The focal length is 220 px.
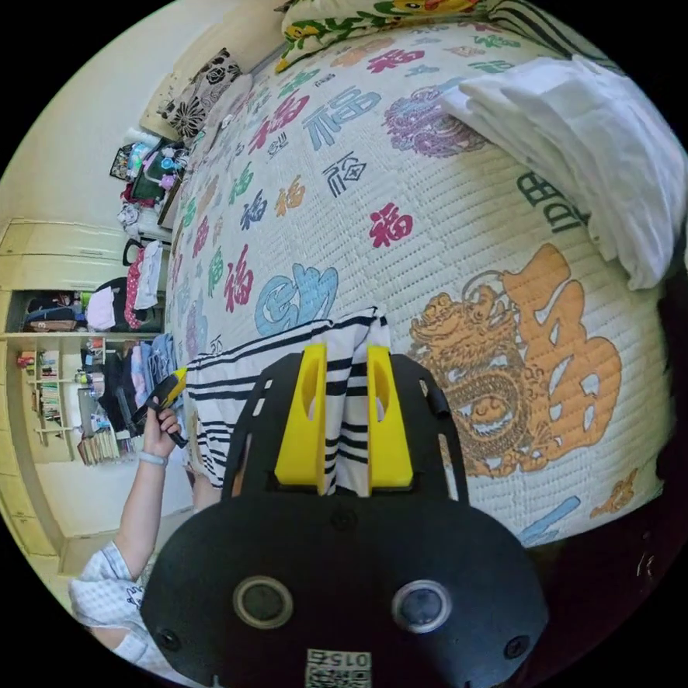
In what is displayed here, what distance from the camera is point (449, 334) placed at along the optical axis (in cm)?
15.8

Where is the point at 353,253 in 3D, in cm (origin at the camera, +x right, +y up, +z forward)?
(1.0, 9.1, 21.1)

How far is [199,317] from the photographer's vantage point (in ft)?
1.51

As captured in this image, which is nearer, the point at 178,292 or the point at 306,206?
the point at 306,206

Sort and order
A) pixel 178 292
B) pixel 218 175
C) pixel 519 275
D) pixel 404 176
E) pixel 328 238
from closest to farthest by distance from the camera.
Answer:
pixel 519 275, pixel 404 176, pixel 328 238, pixel 218 175, pixel 178 292

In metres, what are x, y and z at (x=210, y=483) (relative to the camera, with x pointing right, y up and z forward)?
(-0.367, -0.375, 0.457)

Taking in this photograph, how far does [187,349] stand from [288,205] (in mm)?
477

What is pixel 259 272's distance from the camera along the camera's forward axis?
302mm

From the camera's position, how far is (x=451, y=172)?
15.2 cm

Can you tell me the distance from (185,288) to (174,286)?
0.687 feet

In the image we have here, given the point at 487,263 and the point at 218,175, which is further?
the point at 218,175

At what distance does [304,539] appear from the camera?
0.04m

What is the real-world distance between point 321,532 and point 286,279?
10.62 inches

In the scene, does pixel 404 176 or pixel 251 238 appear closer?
pixel 404 176

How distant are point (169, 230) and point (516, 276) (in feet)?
7.41

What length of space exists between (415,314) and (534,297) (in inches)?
3.76

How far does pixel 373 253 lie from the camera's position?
0.20 m

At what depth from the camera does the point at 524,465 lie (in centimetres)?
11.6

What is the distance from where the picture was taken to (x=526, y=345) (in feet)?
0.41

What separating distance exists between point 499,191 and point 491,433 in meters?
0.20

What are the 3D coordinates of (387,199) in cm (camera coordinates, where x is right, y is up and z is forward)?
(4.3, 14.3, 18.9)

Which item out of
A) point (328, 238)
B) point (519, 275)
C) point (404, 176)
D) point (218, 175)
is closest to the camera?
point (519, 275)

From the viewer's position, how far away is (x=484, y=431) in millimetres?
138
